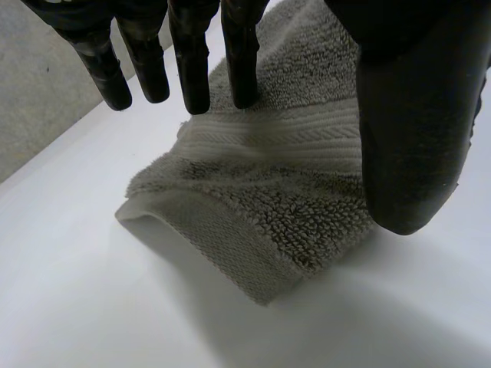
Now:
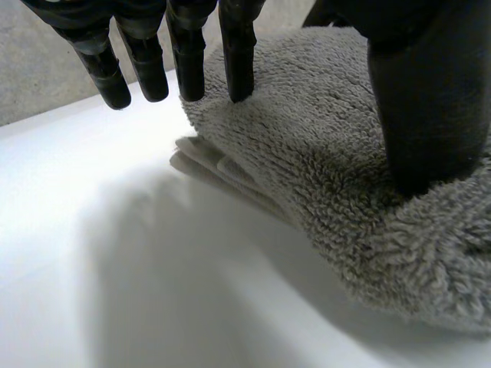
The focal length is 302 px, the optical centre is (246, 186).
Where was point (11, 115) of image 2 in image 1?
[81, 109]
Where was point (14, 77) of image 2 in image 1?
[72, 73]
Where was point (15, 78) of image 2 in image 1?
[73, 74]
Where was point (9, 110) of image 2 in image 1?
[78, 106]
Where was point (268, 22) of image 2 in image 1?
out of view
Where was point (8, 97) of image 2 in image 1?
[73, 94]
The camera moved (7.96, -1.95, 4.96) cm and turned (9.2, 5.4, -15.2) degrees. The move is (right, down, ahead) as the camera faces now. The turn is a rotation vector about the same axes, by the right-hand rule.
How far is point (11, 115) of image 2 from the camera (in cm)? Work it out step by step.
Same point in image 1: (81, 109)
Lens distortion: small
With the camera's turn undone = (81, 109) rotated by (-9.2, -5.4, 15.2) degrees = (70, 111)
Disparity in x = 70 - 11 = 59 px
Pixels from centre = 70 - 246 = -176 px
Depth = (focal length × move right - pixels from centre × move ahead) / disparity = (302 × 7.96 - (-176) × 4.96) / 59 = (2403.92 - (-872.96)) / 59 = 3276.88 / 59 = 55.5 cm
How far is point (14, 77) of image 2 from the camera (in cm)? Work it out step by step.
Same point in image 1: (72, 73)
Lens distortion: small
With the camera's turn undone = (72, 73) rotated by (-9.2, -5.4, 15.2) degrees = (74, 76)
Disparity in x = 74 - 14 = 60 px
Pixels from centre = 74 - 246 = -172 px
Depth = (focal length × move right - pixels from centre × move ahead) / disparity = (302 × 7.96 - (-172) × 4.96) / 60 = (2403.92 - (-853.12)) / 60 = 3257.04 / 60 = 54.3 cm
